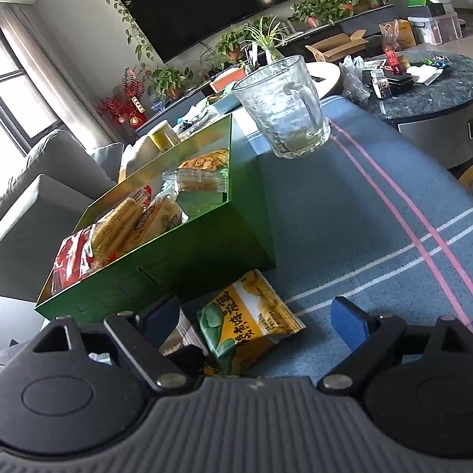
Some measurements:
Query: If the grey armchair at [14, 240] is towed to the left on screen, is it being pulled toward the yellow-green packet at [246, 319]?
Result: No.
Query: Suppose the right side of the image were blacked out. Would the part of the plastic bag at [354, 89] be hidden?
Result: Yes.
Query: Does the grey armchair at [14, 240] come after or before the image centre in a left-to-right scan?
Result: Before.
